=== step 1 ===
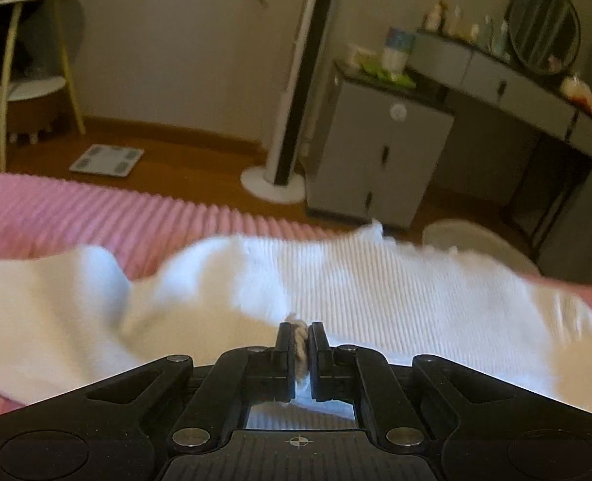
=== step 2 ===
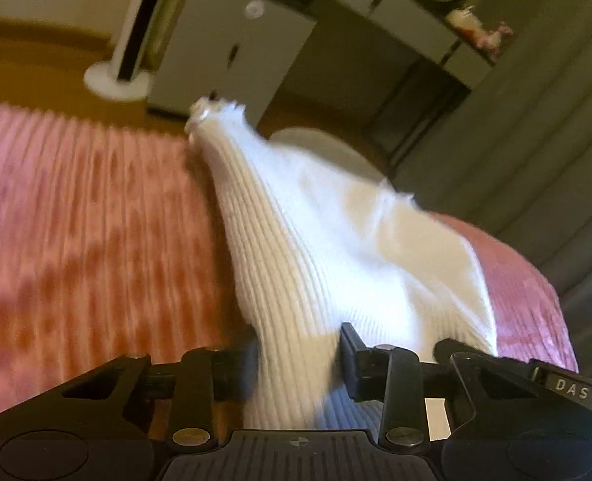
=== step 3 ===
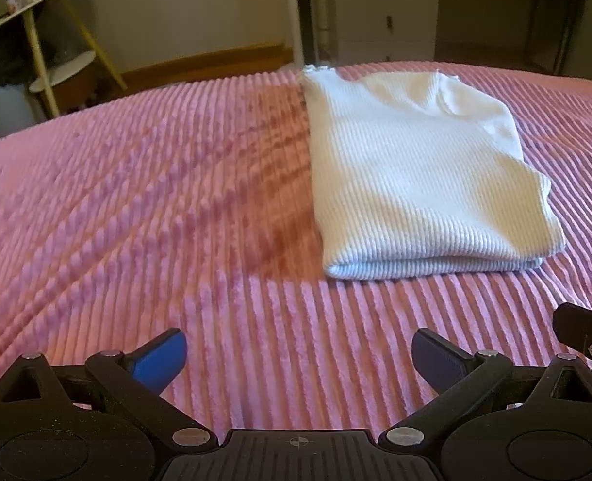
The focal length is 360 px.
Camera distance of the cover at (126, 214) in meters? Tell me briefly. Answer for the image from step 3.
Roughly 0.33 m from the viewpoint.
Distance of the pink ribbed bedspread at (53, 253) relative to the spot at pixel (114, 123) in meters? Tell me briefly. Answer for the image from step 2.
1.03 m
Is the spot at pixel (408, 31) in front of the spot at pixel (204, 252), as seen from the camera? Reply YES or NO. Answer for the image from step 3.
NO
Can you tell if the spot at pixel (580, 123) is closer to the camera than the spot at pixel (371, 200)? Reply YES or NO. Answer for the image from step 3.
NO
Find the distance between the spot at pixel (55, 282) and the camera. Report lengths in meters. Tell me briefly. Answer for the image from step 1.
Somewhere near 0.18 m.
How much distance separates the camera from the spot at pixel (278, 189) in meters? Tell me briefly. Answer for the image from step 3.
Depth: 0.33 m.
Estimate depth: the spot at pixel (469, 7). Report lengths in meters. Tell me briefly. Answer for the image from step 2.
Roughly 1.27 m.
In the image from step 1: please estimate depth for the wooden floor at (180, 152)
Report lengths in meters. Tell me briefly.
Estimated at 1.53 m.
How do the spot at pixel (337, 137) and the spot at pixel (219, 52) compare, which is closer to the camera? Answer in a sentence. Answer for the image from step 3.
The nearer one is the spot at pixel (337, 137).
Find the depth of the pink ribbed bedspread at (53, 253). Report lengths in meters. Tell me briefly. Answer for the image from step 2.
Estimated at 0.17 m.
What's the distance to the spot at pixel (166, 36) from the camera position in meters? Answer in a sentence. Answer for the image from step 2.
It's about 1.01 m away.
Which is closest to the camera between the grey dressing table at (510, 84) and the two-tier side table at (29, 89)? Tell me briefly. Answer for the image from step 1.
Closer: the grey dressing table
